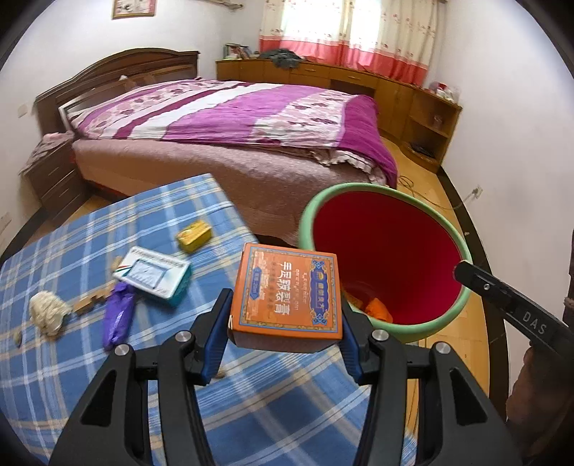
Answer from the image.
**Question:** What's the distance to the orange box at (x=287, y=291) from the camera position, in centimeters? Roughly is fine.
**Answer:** 9

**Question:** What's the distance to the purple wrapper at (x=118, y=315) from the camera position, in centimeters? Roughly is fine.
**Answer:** 16

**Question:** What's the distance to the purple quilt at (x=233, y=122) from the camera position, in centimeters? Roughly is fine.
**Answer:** 71

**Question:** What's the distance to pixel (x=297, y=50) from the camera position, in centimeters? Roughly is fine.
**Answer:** 230

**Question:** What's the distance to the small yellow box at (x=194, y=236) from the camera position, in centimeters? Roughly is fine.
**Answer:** 25

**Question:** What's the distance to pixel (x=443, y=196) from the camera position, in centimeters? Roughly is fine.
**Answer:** 155

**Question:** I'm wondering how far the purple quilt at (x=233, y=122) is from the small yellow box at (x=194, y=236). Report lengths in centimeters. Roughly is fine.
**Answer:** 62

